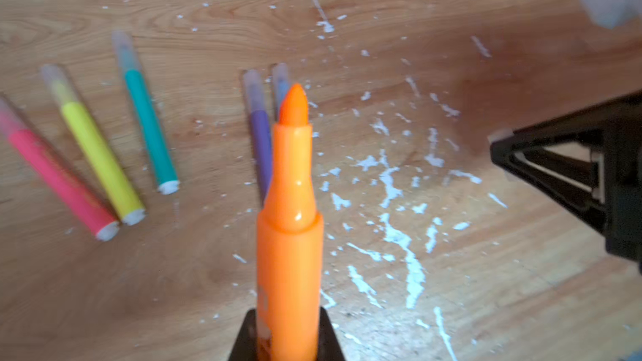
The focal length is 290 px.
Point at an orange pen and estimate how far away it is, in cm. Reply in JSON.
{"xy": [289, 219], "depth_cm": 5.7}
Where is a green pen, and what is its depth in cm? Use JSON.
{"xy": [168, 180], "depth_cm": 21.1}
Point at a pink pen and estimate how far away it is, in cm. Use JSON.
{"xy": [38, 154], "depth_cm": 20.2}
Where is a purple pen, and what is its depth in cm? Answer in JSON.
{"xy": [255, 100], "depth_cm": 24.2}
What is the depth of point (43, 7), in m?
0.244
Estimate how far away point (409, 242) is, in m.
0.242
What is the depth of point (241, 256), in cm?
21.8
